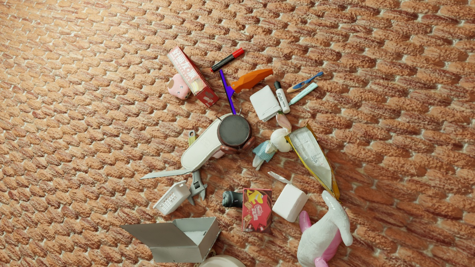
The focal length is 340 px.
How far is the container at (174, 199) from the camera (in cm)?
116.3
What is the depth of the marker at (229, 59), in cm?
129.0
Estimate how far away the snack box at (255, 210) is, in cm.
105.1
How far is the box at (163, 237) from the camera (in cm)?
97.4
